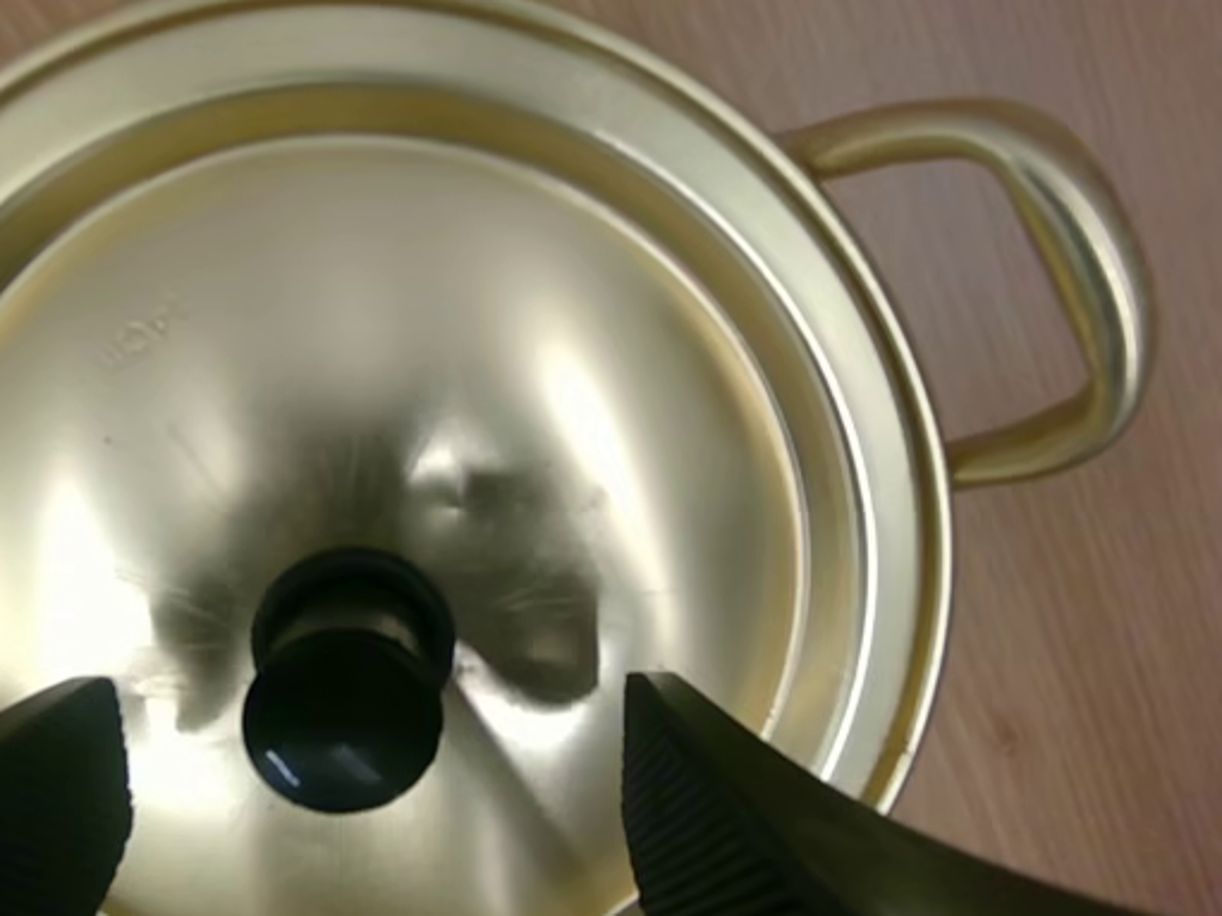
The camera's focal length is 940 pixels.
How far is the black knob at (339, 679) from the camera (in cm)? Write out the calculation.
Actual size ~ 2.0 cm
Opposite edges: (260, 672), (441, 690)
Apparent size = sqrt((441 - 260)**2 + (690 - 672)**2) = 182 px
Depth = focal length * actual size / apparent size = 940 * 2.0 / 182 = 10.3 cm
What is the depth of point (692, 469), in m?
0.131
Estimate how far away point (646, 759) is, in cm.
10.8
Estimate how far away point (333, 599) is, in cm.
11.6
